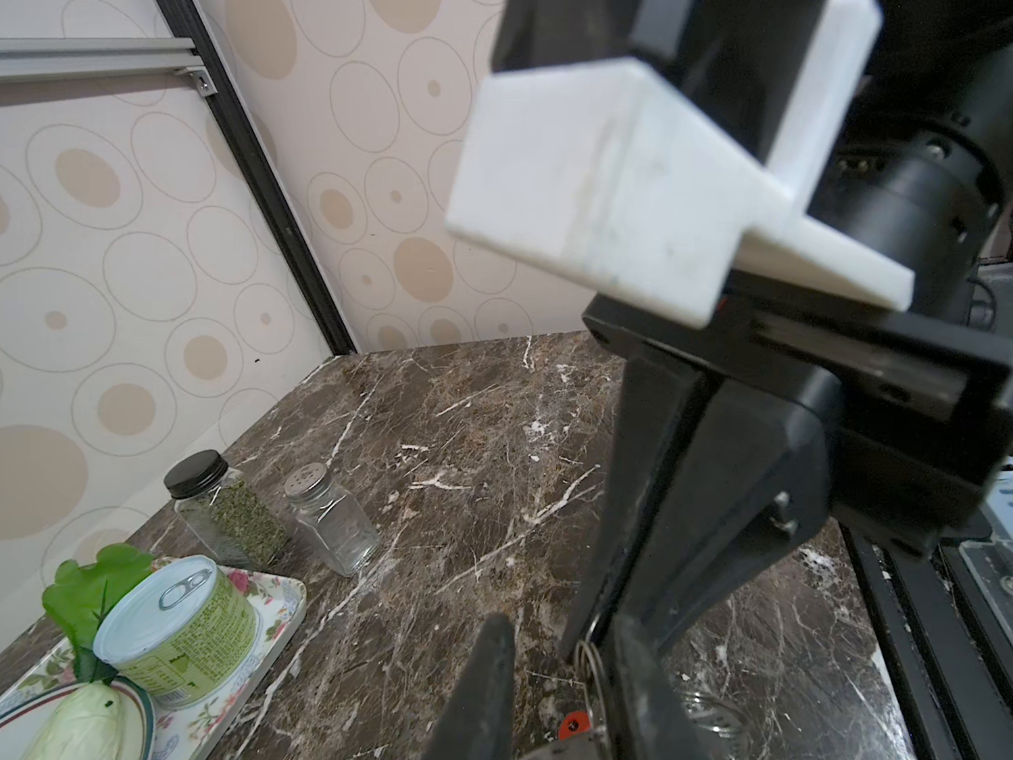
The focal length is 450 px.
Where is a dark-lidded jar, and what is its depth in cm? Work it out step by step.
Pixel: (220, 508)
Opposite edges: (182, 460), (269, 564)
Apparent size = √((269 - 182)² + (564 - 460)²) = 136 px
Real size ≈ 11.3 cm
Distance from the camera = focal length · real size / apparent size = 450 · 11.3 / 136 = 37.4 cm
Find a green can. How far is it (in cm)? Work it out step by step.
Pixel: (180, 629)
Opposite edges: (136, 587), (221, 684)
Apparent size = √((221 - 136)² + (684 - 587)²) = 129 px
Real size ≈ 9.2 cm
Distance from the camera = focal length · real size / apparent size = 450 · 9.2 / 129 = 32.1 cm
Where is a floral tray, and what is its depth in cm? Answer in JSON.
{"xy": [188, 731], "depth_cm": 30.5}
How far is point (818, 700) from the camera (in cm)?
24.7
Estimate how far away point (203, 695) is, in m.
0.320
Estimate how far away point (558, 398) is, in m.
0.530
